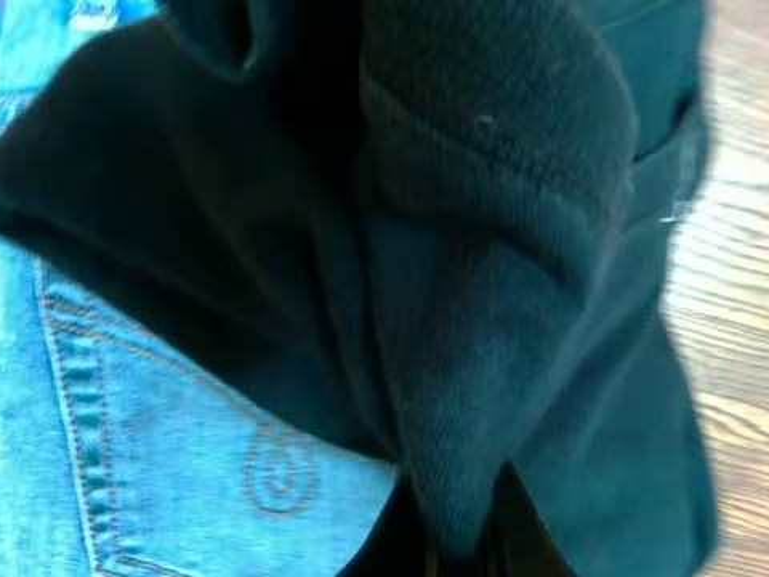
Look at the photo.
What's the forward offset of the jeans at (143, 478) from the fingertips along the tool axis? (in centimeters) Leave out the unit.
5.3
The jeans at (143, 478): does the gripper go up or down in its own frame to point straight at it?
down
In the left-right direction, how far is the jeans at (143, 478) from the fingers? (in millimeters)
left: 103
